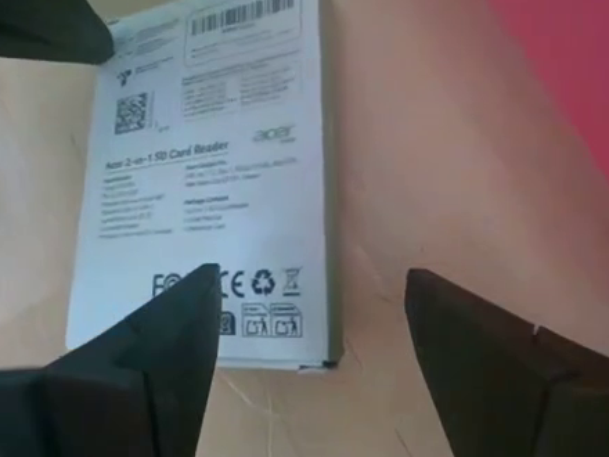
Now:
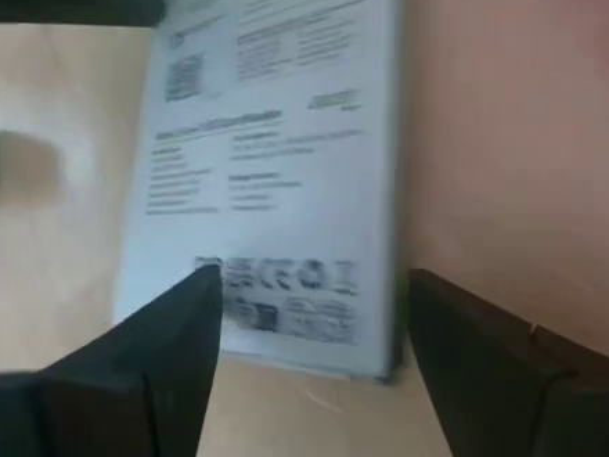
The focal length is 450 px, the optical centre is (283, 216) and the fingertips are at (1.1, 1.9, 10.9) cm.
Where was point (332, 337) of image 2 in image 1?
[284, 333]
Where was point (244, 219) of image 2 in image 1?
[197, 238]
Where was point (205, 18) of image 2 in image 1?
[153, 60]
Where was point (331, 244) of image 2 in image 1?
[279, 255]
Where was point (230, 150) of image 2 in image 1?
[181, 177]
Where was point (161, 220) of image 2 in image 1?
[114, 243]
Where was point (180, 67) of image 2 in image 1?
[129, 102]
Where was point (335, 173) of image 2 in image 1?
[279, 197]
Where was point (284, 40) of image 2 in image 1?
[228, 82]
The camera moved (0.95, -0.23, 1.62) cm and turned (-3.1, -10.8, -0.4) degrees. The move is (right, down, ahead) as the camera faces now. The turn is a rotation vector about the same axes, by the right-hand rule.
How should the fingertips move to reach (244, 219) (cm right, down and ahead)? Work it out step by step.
In image 1: (197, 238)
Lens distortion: small
Corrected for the turn = (197, 238) rotated by (3.1, 10.8, 0.4) degrees = (283, 213)
Shift in x = 283 - 244 = 39 px
Pixels from centre = 283 - 283 = 0 px
Depth = (focal length · move right - pixels from centre · move ahead) / shift = (450 · 0.95 - 0 · 1.62) / 39 = (427.5 - 0) / 39 = 427.5 / 39 = 11.0 cm
Right of the camera = (x - centre x) · depth / focal length = (244 - 283) · 11.0 / 450 = -1.0 cm
Down from the camera = (y - centre y) · depth / focal length = (219 - 216) · 11.0 / 450 = 0.1 cm
Offset = (right, down, depth) - fingertips = (-1.0, 0.1, 11.0) - (1.1, 1.9, 10.9) = (-2.1, -1.8, 0.1) cm
Between the fingers? maybe
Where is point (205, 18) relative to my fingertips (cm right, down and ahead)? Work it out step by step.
In image 1: (153, 60)
Lens distortion: small
Corrected for the turn = (153, 60) rotated by (3.1, 10.8, 0.4) degrees = (241, 38)
Shift in x = 241 - 205 = 36 px
Pixels from centre = 241 - 283 = -42 px
Depth = (focal length · move right - pixels from centre · move ahead) / shift = (450 · 0.95 - (-42) · 1.62) / 36 = (427.5 - (-68.04)) / 36 = 495.54 / 36 = 13.8 cm
Right of the camera = (x - centre x) · depth / focal length = (205 - 283) · 13.8 / 450 = -2.4 cm
Down from the camera = (y - centre y) · depth / focal length = (18 - 216) · 13.8 / 450 = -6.1 cm
Offset = (right, down, depth) - fingertips = (-2.4, -6.1, 13.8) - (1.1, 1.9, 10.9) = (-3.5, -8.0, 2.9) cm
Between the fingers? no
